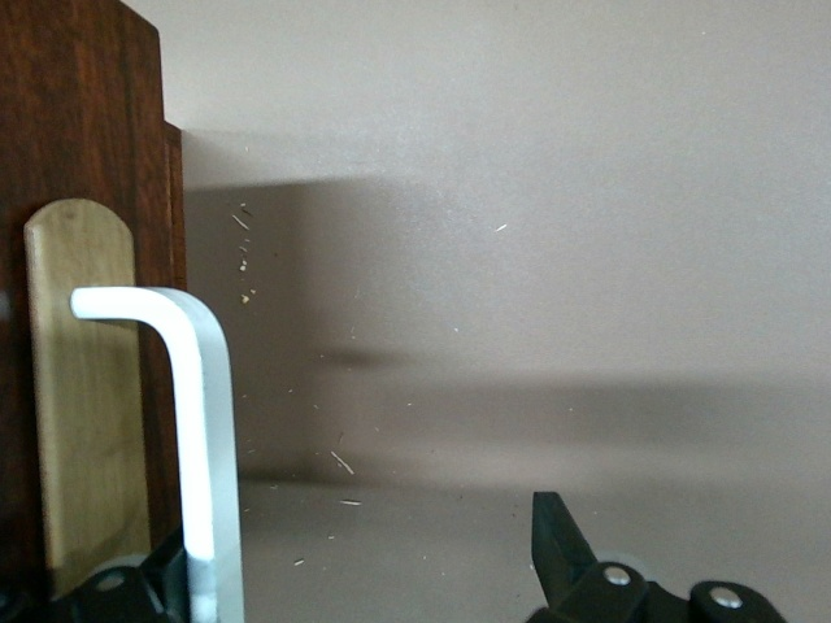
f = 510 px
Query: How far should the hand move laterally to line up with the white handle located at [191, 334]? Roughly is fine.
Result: It's 0.04 m to the left.
